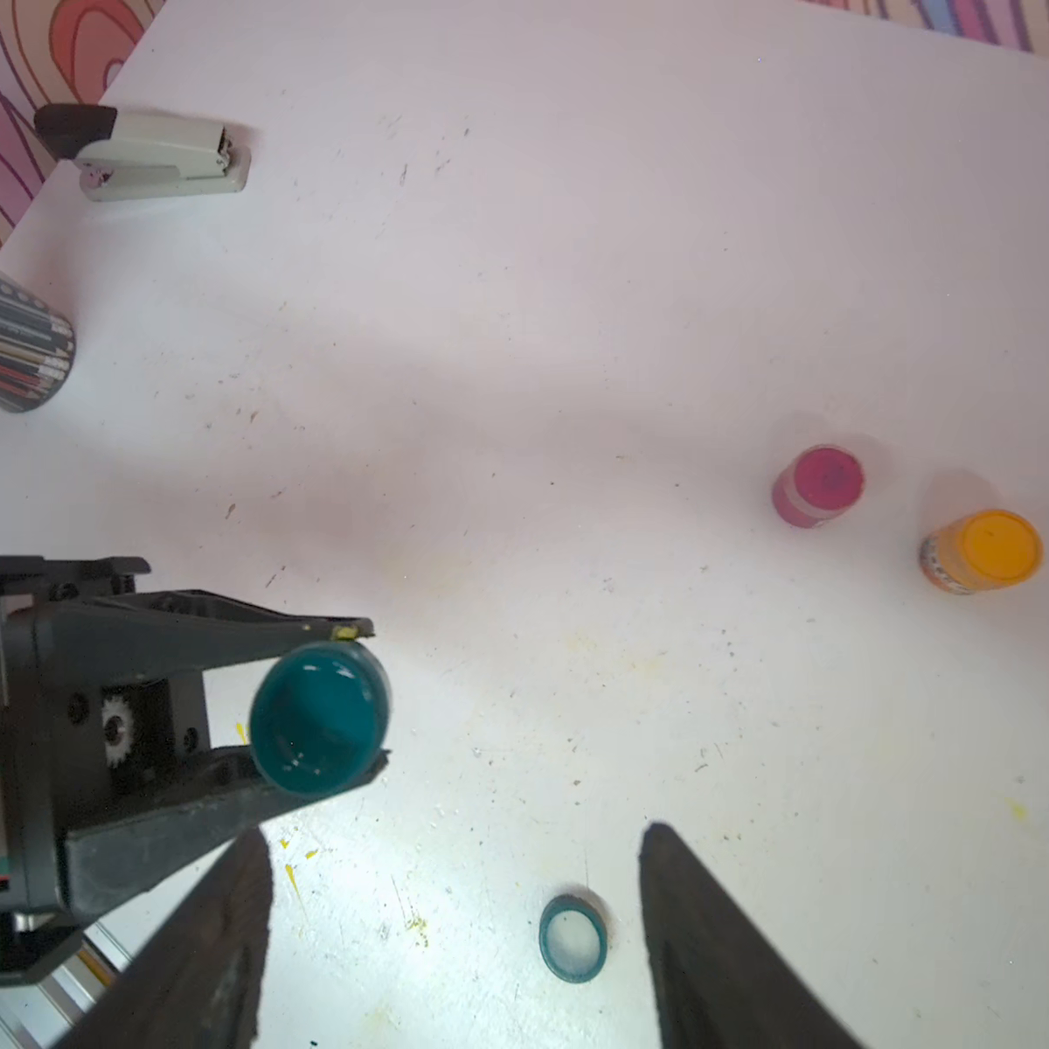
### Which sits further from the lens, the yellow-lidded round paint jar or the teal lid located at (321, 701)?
yellow-lidded round paint jar

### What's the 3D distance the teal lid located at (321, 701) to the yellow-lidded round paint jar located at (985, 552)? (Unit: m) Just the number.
0.302

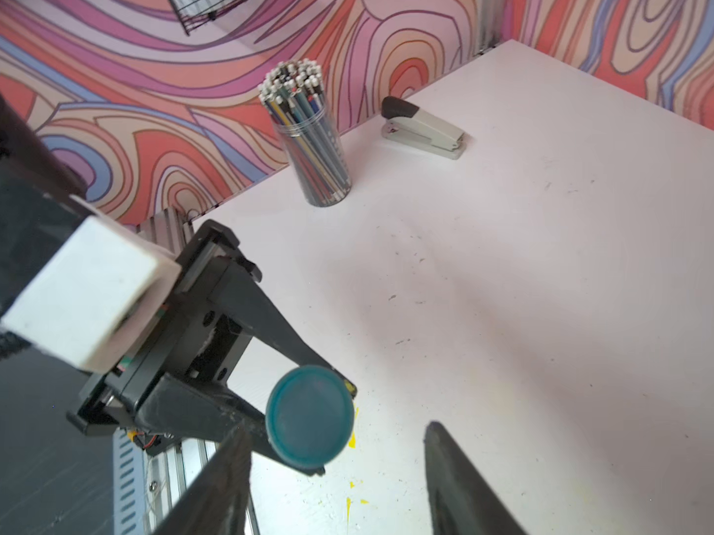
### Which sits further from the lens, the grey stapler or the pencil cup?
grey stapler

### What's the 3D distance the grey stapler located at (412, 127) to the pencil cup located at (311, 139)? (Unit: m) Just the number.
0.186

